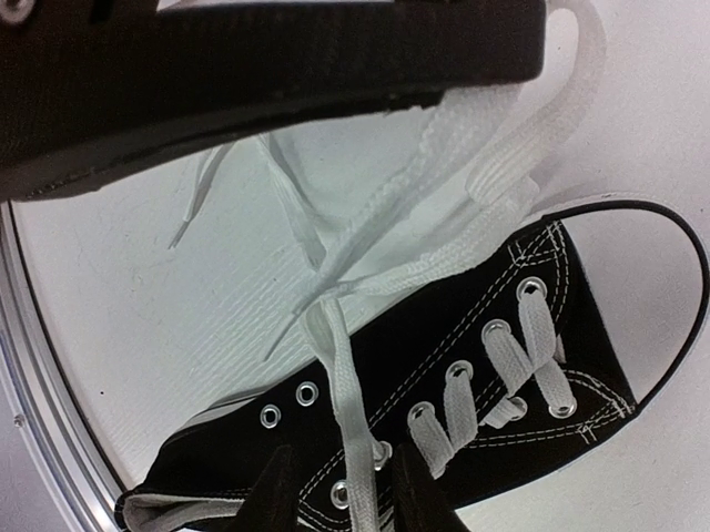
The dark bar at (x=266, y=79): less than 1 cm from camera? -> nope
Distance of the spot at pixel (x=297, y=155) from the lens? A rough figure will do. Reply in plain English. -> The camera is separated from the spot at pixel (x=297, y=155) by 18 cm.
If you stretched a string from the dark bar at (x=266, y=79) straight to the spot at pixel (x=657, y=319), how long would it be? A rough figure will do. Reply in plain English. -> The distance separating the dark bar at (x=266, y=79) and the spot at pixel (x=657, y=319) is roughly 13 cm.
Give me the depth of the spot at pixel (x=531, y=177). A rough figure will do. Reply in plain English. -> Looking through the camera, the spot at pixel (x=531, y=177) is about 15 cm away.
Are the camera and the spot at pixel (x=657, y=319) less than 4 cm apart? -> nope
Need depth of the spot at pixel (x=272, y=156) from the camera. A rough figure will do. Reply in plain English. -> The distance from the camera to the spot at pixel (x=272, y=156) comes out to 18 cm.
